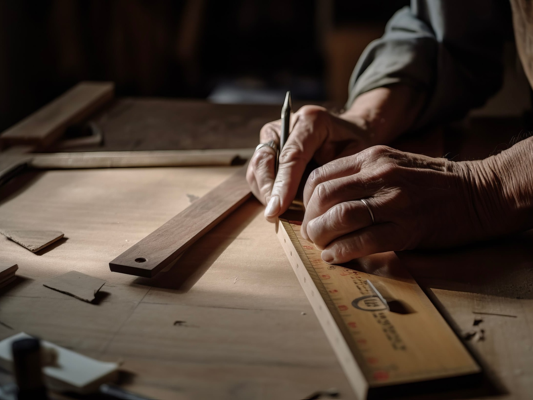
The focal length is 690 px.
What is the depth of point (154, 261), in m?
0.615
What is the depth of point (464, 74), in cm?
102.8
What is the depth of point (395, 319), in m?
0.548
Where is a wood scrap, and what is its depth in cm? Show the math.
Location: (140, 159)
Edges: (28, 164), (251, 155)
Apparent span = sqrt((251 - 28)^2 + (164 - 155)^2) = 223 px
Real span ≈ 28.7 cm
Distance from the camera = focal length * real span / apparent span = 690 * 28.7 / 223 = 88.8 cm
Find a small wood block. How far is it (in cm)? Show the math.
Location: (183, 229)
Edges: (121, 272), (247, 184)
Apparent span = sqrt((247 - 121)^2 + (272 - 184)^2) = 154 px
Real span ≈ 15.0 cm
Distance from the camera = focal length * real span / apparent span = 690 * 15.0 / 154 = 67.2 cm
